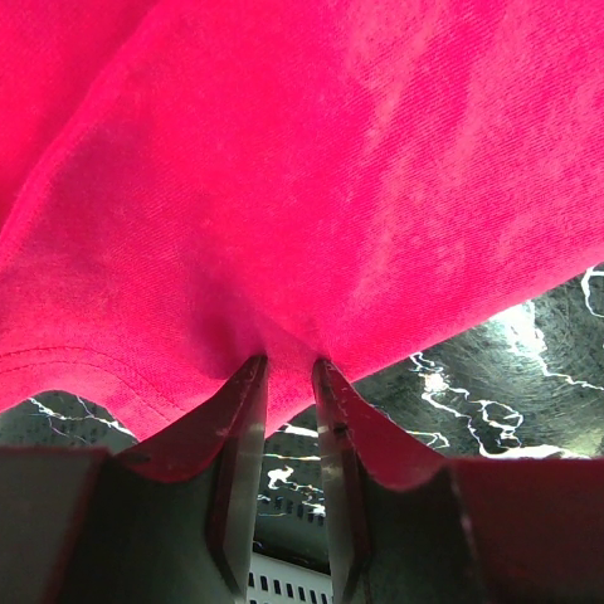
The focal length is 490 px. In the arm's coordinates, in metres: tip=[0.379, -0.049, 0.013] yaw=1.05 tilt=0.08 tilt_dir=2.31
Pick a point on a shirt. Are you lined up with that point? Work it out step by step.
Shirt: at (306, 176)
Going straight down, the gripper lands at: (288, 370)
Error right in the picture ≈ 0.003 m
Error up in the picture ≈ 0.069 m
Picture right, in the arm's axes = (cos(yaw), sin(yaw)) = (cos(1.05), sin(1.05)) = (0.498, 0.867)
Picture up, in the arm's axes = (-sin(yaw), cos(yaw)) = (-0.867, 0.498)
Move = error right × picture right + error up × picture up = 0.003 × (0.498, 0.867) + 0.069 × (-0.867, 0.498) = (-0.058, 0.037) m
Target = tip + move = (0.379, -0.049) + (-0.058, 0.037) = (0.321, -0.012) m
Length of the move = √((-0.058)² + 0.037²) = 0.069 m
Lined up (within 0.02 m)? 0.069 ≥ 0.02, so no
